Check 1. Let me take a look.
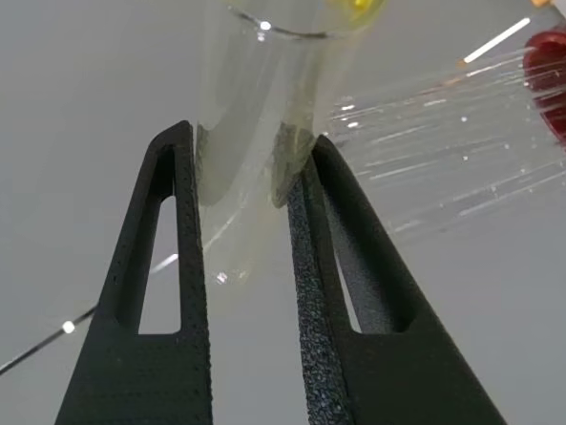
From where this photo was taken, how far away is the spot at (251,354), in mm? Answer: roughly 431 millimetres
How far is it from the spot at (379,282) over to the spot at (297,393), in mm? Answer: roughly 356 millimetres
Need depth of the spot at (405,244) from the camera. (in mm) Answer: roughly 420 millimetres
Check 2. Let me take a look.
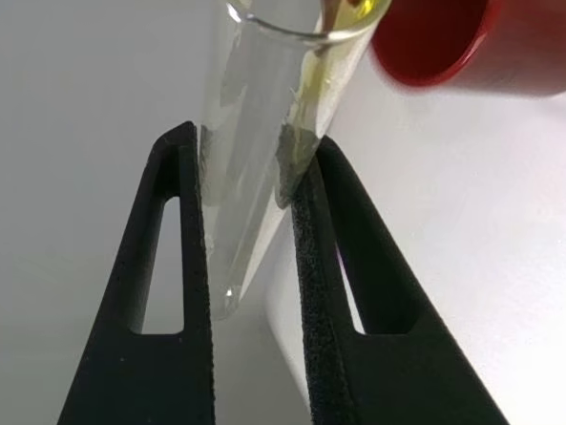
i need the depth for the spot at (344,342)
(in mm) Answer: roughly 83 millimetres
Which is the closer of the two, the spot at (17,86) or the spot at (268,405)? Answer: the spot at (17,86)
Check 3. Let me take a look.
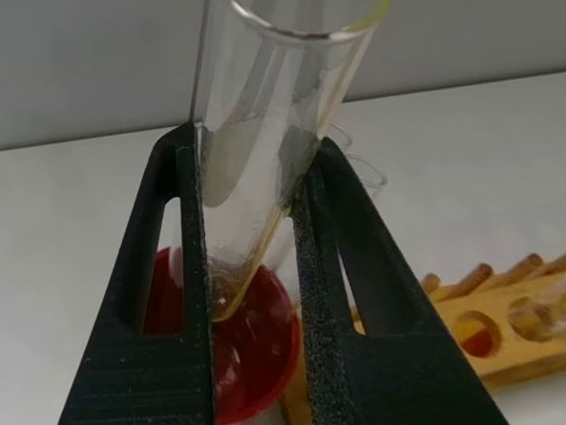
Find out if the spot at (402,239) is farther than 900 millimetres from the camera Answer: nope
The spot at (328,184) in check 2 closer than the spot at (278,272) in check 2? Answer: yep
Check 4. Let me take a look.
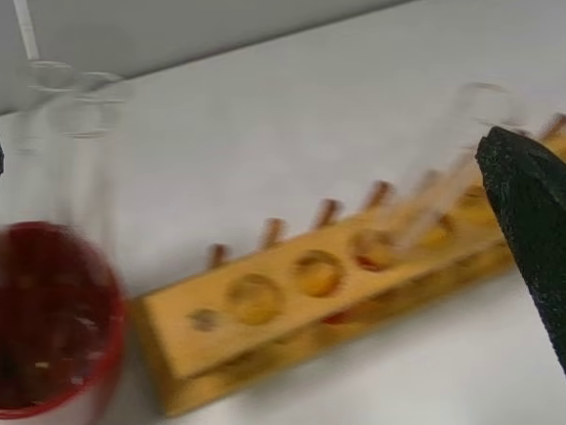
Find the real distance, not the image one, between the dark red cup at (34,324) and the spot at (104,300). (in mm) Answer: roughly 48 millimetres
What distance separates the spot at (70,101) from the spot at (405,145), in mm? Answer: roughly 230 millimetres
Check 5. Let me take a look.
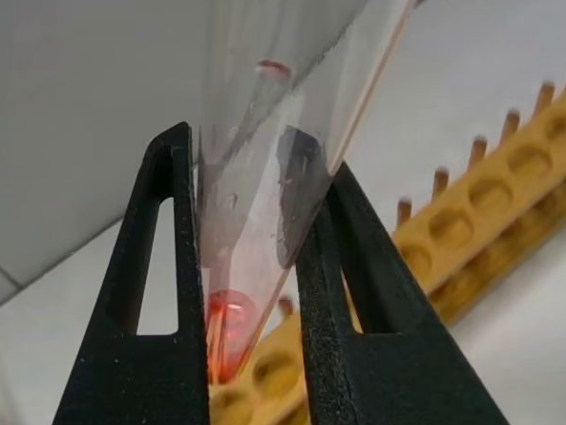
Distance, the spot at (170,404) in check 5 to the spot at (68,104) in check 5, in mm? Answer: roughly 343 millimetres
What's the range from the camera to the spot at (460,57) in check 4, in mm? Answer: roughly 480 millimetres
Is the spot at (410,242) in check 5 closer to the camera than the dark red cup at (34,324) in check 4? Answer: nope
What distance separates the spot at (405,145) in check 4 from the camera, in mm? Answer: roughly 430 millimetres
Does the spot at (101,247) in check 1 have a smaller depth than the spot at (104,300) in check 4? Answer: nope
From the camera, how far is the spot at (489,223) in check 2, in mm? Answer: roughly 355 millimetres
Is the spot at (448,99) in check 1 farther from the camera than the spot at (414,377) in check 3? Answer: yep
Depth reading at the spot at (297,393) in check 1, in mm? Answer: roughly 434 millimetres
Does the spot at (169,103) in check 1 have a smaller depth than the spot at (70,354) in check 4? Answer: nope
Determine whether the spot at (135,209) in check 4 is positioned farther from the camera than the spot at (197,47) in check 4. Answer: nope
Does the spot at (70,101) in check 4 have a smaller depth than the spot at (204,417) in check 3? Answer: nope
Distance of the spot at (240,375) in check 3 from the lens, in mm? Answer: roughly 274 millimetres
